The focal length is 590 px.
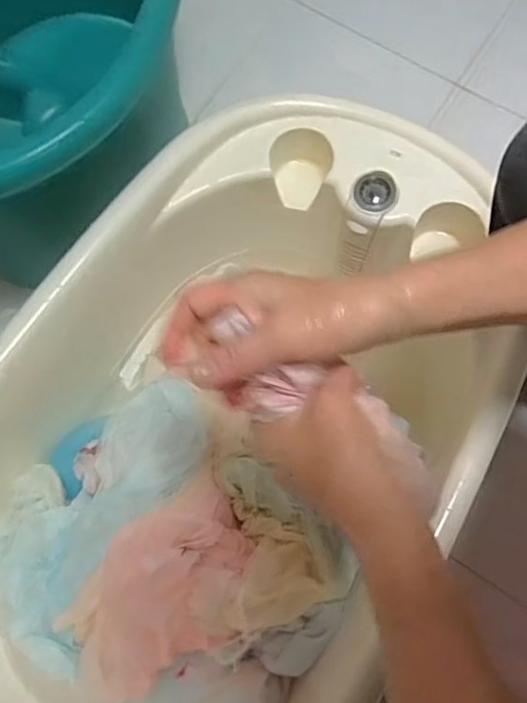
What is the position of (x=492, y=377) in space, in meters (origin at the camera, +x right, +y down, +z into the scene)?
(0.208, 0.028, 0.534)

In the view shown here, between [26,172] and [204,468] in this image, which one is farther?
[204,468]

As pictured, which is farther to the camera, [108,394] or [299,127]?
[108,394]

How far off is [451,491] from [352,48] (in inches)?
28.07

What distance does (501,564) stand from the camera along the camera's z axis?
2.376ft

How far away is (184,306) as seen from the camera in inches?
13.33

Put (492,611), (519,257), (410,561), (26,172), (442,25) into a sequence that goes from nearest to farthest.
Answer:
(410,561), (519,257), (26,172), (492,611), (442,25)

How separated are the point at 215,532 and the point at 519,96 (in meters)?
0.897

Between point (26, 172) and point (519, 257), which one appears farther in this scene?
point (26, 172)

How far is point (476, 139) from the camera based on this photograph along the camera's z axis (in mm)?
936

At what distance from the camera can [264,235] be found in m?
0.723

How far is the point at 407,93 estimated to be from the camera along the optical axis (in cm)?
93.3

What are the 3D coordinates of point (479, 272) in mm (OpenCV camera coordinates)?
(112, -38, 310)

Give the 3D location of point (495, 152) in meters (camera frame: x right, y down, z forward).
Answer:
(0.355, -0.293, 0.928)

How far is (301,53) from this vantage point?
92.4 centimetres

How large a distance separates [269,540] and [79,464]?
23.1 centimetres

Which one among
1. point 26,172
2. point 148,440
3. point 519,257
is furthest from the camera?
point 148,440

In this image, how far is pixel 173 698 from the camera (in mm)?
515

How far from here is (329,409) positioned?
320mm

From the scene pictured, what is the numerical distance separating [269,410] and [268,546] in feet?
0.972

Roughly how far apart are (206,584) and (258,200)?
41.7 centimetres

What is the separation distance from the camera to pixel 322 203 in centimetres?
66.7

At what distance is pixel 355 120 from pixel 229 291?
1.323 feet
